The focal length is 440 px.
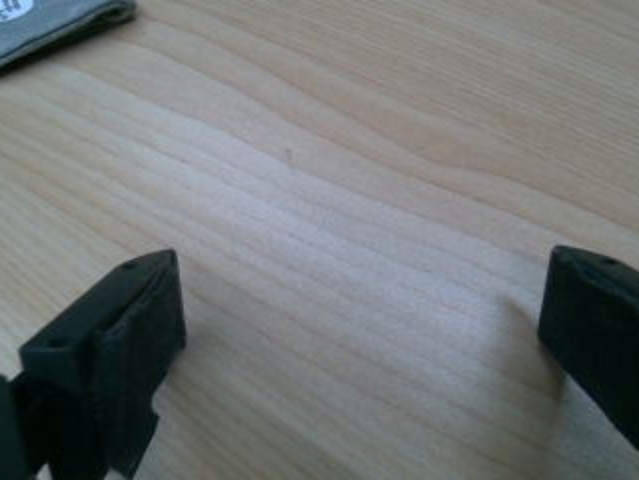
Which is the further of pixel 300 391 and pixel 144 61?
pixel 144 61

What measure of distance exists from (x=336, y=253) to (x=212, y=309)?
0.110 ft

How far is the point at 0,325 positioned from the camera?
105 mm

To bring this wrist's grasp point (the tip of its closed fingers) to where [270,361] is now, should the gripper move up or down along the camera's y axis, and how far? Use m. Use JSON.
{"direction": "down", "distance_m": 0.021}

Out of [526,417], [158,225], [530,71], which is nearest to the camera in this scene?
[526,417]

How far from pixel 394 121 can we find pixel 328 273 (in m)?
0.05

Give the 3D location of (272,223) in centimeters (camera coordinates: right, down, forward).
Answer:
(-1.2, -0.5, 11.6)

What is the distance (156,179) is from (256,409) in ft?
0.23

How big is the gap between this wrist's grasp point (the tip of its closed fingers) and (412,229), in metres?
0.02

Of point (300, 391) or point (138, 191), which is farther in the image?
point (138, 191)

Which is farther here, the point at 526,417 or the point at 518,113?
the point at 518,113

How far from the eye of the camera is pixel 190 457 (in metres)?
0.09

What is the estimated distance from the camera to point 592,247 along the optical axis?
0.11 metres

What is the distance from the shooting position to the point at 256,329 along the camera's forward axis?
0.338 ft

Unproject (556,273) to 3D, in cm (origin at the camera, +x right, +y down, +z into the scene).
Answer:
(4.5, 0.6, 8.2)

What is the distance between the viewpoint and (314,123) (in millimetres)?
130

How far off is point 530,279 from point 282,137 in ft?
0.25

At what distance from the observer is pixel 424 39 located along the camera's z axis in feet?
0.48

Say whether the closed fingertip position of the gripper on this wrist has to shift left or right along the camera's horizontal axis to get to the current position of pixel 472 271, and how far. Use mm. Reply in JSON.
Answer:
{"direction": "right", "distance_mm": 28}

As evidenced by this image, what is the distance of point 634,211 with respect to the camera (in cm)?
11.3

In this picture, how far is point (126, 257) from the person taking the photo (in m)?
0.11

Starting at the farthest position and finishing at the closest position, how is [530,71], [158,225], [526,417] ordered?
[530,71] → [158,225] → [526,417]

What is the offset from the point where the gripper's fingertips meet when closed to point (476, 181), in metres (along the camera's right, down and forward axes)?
(0.033, -0.023, 0.006)

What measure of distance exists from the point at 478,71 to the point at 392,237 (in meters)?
0.07

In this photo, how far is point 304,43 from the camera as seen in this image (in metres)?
0.15

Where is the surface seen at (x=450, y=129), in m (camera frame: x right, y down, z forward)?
(0.039, -0.033, 0.128)

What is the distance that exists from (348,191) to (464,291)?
0.04 meters
